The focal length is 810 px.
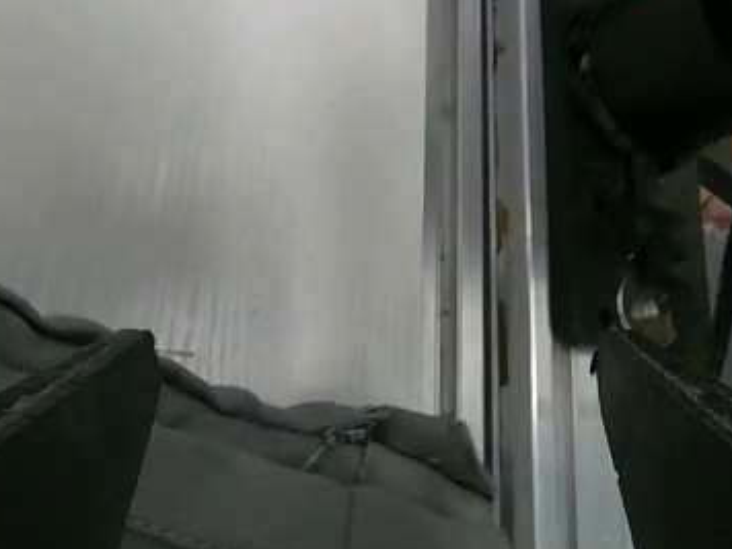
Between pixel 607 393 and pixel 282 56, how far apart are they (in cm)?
14.1

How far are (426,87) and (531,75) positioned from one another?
0.155 feet

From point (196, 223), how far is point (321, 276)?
38 mm

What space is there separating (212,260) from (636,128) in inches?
6.02

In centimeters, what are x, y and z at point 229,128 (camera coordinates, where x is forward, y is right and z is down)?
(22.0, -3.7, -4.0)

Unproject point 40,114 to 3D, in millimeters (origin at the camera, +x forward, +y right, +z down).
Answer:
(196, -78, -39)

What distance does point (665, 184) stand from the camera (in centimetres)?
29.0

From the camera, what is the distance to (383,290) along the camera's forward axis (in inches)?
9.23

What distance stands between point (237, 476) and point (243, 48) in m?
0.12

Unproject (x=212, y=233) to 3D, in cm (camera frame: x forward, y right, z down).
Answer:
(21.2, -4.0, -1.1)

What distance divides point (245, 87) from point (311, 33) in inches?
1.18

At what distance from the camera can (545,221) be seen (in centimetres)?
27.4

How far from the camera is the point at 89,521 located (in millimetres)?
119

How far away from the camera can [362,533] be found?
0.576 ft

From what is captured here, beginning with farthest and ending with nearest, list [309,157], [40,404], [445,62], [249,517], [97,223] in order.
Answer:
[445,62], [309,157], [97,223], [249,517], [40,404]

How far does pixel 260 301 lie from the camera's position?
0.704ft

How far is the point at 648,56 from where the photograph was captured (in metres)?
0.26

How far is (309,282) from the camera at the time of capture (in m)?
0.22

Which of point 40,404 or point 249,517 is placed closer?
point 40,404

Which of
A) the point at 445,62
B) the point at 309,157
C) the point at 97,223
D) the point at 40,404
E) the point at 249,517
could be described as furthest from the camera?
the point at 445,62

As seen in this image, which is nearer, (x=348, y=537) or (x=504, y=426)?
(x=348, y=537)

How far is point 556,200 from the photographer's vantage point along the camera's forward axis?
0.27 metres

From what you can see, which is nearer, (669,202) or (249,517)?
(249,517)
